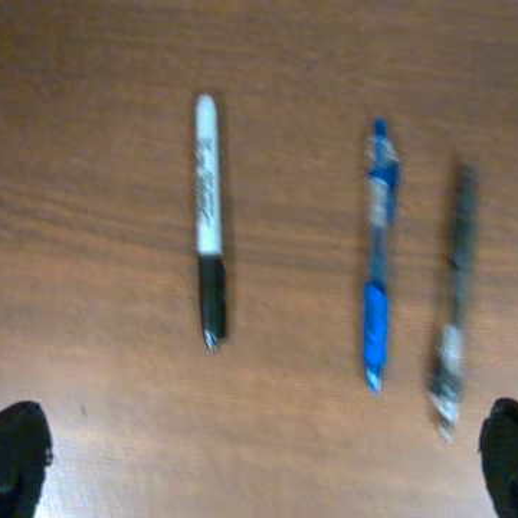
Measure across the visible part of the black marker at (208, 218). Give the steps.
Physical size ≈ 13.9 cm
Edges: (202, 95), (215, 349)
Size in the image = √((215 - 202)² + (349 - 95)²) = 254 px
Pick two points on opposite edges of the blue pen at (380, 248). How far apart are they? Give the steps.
Physical size ≈ 14.4 cm
Edges: (375, 392), (386, 126)
Size in the image = √((386 - 375)² + (392 - 126)²) = 266 px
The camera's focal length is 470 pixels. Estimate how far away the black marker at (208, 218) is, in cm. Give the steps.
Distance = focal length × physical size / size in the image = 470 × 13.9 / 254 = 25.7 cm
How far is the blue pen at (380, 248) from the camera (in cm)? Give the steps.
Distance = focal length × physical size / size in the image = 470 × 14.4 / 266 = 25.4 cm
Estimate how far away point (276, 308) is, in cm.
25.5
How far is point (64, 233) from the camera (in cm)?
26.1
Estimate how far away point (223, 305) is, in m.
0.252
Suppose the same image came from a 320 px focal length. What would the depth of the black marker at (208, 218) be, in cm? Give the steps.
Distance = focal length × physical size / size in the image = 320 × 13.9 / 254 = 17.5 cm
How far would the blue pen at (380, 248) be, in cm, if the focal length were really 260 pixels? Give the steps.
Distance = focal length × physical size / size in the image = 260 × 14.4 / 266 = 14.1 cm
